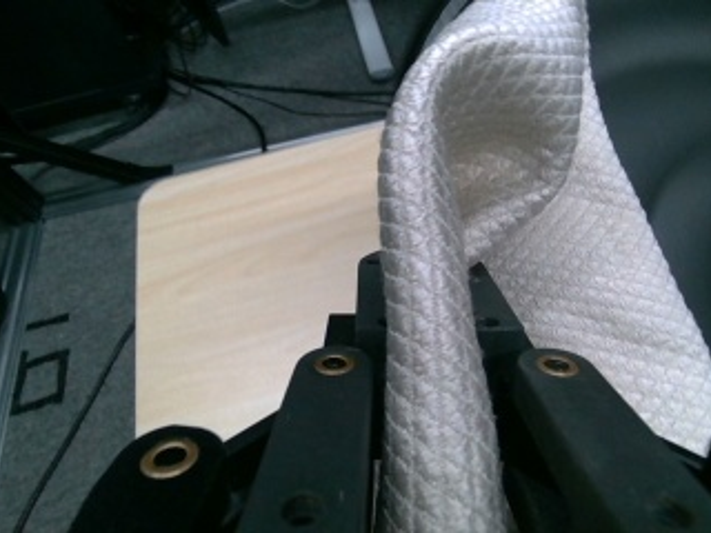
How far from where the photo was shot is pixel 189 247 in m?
0.373

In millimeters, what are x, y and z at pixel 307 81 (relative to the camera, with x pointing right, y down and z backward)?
(-137, -539, -1406)

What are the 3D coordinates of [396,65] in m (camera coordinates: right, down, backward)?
(0.119, -0.575, -1.372)

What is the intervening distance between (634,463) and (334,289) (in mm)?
288

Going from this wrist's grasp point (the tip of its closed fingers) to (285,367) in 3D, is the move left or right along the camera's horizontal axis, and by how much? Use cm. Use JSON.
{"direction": "left", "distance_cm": 5.9}

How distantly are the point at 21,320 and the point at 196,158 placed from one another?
1.846ft

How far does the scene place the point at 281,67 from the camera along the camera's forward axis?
145.2 centimetres

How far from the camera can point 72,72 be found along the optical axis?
50.48 inches

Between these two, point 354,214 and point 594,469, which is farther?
point 354,214

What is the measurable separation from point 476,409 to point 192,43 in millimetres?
1749

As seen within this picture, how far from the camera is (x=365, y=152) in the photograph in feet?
1.307

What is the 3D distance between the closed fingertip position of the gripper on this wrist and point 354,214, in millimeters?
260

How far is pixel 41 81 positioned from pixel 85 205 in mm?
347

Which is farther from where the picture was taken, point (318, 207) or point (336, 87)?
point (336, 87)

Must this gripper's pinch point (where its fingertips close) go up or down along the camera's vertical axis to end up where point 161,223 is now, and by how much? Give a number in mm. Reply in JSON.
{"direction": "up", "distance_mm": 42}

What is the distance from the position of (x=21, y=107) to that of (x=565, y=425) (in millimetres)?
1617

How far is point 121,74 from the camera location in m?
1.330

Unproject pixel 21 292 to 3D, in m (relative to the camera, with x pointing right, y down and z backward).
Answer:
(-0.780, 0.060, -1.151)

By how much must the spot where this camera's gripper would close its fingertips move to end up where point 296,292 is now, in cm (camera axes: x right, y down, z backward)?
(-5.5, 1.0, -22.8)

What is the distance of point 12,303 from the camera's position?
1139 millimetres

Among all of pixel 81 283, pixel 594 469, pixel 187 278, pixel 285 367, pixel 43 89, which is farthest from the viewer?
pixel 43 89

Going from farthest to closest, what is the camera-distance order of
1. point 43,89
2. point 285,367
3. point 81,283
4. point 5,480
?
point 43,89, point 81,283, point 5,480, point 285,367

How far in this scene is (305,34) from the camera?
151.7cm

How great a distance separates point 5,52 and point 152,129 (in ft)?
1.172

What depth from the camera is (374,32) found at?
142.8 centimetres

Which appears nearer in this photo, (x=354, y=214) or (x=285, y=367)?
(x=285, y=367)

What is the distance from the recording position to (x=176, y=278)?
361mm
